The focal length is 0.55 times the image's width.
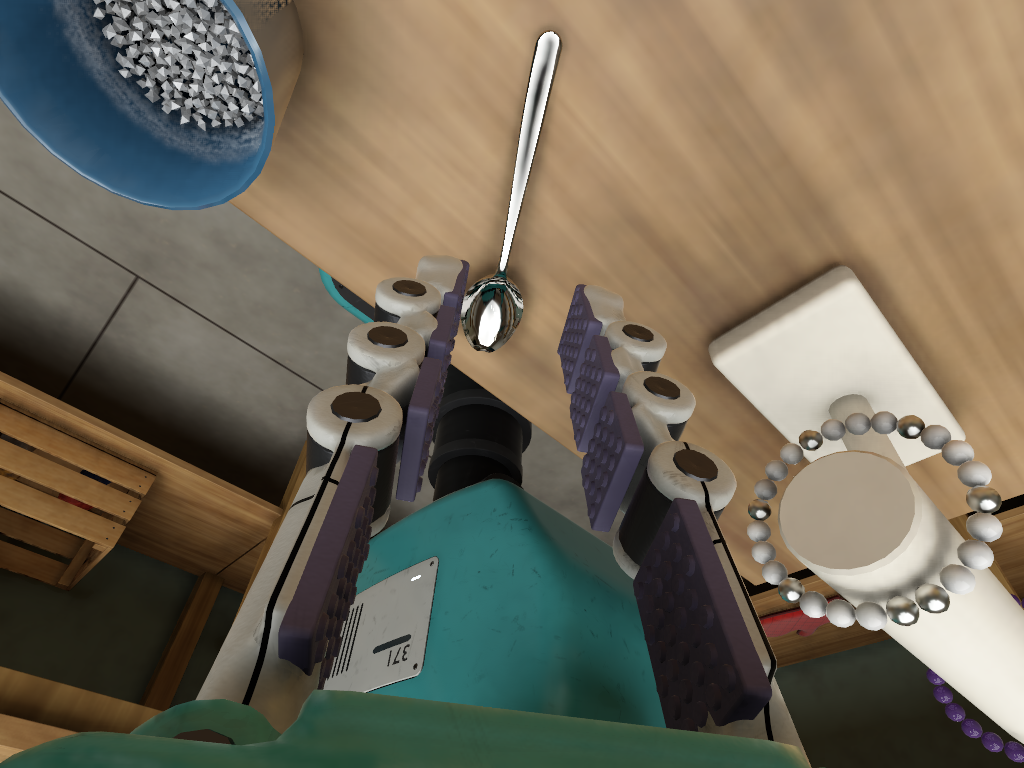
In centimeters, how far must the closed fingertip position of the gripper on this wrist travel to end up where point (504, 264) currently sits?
10.6

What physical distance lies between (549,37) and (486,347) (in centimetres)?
13.6

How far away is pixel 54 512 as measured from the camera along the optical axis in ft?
3.92

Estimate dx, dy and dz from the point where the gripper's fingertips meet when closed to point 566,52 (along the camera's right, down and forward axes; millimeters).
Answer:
(18, -105, 54)

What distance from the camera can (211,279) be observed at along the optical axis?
1340 mm

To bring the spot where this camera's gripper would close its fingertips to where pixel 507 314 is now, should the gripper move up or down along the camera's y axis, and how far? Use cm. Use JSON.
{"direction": "up", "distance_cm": 2.2}

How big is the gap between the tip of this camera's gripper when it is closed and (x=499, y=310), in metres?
0.13

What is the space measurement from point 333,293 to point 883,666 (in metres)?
2.00

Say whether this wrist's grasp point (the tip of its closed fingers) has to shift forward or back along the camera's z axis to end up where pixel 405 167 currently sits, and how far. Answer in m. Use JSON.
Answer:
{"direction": "forward", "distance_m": 0.085}

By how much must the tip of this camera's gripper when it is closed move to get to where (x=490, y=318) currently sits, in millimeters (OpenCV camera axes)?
(-11, -20, 132)

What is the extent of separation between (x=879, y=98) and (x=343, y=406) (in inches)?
8.85

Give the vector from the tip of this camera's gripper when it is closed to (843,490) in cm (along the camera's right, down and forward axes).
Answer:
(9.4, 4.2, 1.6)

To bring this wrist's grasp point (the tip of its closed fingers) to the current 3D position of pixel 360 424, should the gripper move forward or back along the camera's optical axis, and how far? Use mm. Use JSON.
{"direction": "back", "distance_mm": 60}

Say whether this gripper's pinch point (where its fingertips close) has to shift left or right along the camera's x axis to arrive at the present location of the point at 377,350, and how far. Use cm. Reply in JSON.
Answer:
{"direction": "left", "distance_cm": 2.6}

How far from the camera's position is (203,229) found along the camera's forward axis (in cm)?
125.2

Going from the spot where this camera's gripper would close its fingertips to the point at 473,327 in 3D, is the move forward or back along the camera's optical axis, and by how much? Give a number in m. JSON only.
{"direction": "forward", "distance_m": 0.132}

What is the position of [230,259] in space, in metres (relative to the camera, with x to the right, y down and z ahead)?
(-0.632, -0.279, 1.301)

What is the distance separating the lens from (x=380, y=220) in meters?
0.25

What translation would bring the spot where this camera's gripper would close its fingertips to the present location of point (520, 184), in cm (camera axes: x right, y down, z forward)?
(0.2, -6.7, 7.9)

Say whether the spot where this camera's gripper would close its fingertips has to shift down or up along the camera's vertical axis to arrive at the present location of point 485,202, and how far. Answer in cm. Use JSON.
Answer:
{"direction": "up", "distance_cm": 6.5}
